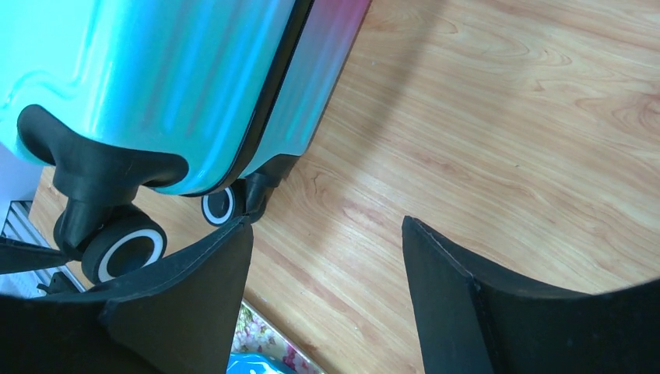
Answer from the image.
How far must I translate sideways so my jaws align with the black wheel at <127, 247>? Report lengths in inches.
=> 5.0 left
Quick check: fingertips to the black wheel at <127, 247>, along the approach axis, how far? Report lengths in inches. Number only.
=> 1.1
